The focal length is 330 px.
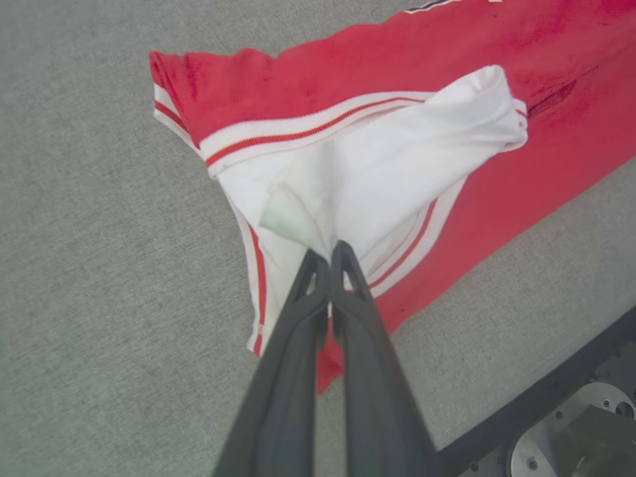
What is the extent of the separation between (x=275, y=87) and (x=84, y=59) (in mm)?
130

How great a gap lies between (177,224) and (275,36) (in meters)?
0.13

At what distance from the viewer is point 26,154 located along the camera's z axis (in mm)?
197

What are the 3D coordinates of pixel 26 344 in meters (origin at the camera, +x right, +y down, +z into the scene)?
(-0.153, 0.056, 0.176)

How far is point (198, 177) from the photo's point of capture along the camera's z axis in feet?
0.62

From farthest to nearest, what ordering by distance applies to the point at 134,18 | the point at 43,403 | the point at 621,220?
the point at 134,18 → the point at 621,220 → the point at 43,403

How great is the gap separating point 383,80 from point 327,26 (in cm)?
5.6

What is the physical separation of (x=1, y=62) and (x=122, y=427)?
24.5 centimetres

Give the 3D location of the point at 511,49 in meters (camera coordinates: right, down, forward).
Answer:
(0.127, -0.125, 0.196)

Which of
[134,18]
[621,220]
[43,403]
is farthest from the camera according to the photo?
[134,18]

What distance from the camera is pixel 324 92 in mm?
190

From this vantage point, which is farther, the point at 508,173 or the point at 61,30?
the point at 61,30

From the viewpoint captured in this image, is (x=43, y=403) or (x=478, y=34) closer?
(x=43, y=403)

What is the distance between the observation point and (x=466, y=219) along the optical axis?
0.18 meters

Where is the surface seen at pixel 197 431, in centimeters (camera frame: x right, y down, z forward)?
(-6.2, 10.0, 17.3)

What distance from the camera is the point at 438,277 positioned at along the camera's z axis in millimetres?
178

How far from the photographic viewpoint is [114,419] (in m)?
0.17

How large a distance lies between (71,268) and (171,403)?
0.09m

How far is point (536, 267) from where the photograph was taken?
0.614 feet

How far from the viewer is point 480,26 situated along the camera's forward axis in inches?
7.82

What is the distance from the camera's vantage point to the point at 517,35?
0.20 metres

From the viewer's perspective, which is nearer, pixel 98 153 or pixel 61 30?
pixel 98 153

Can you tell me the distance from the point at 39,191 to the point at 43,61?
9.3 centimetres
